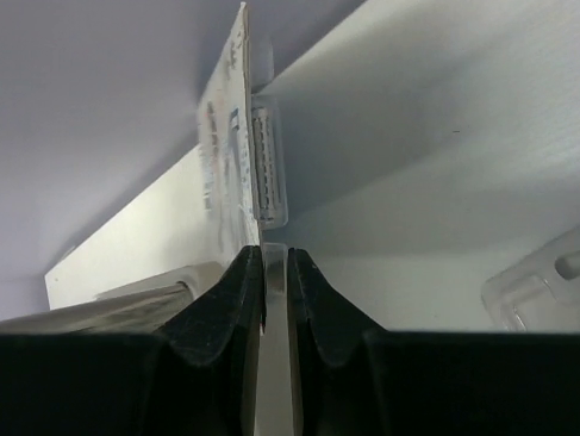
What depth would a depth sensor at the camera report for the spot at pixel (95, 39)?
20.4 cm.
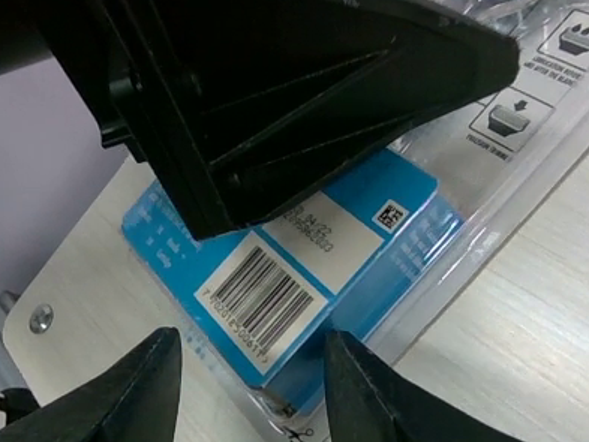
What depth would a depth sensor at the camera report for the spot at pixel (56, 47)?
12.1 cm.
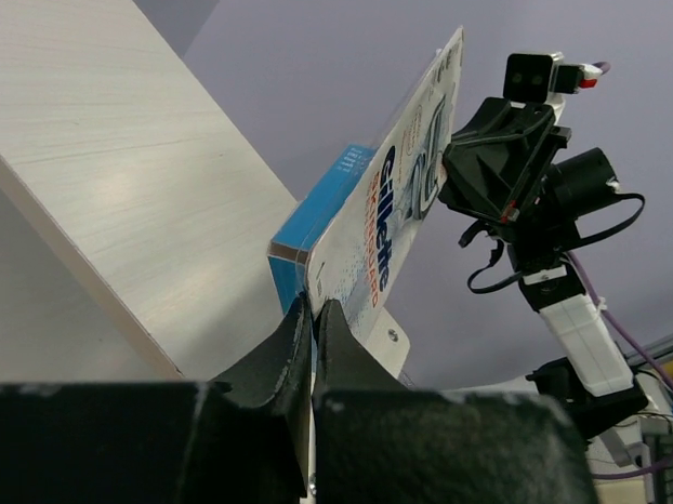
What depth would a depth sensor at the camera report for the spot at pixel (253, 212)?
31.8 cm.
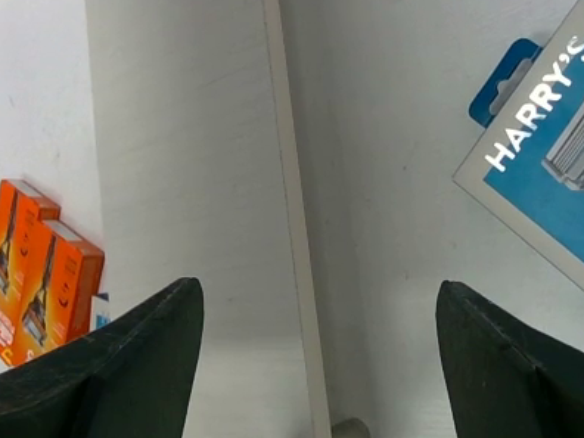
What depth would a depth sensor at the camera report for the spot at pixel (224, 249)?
38.2 cm.
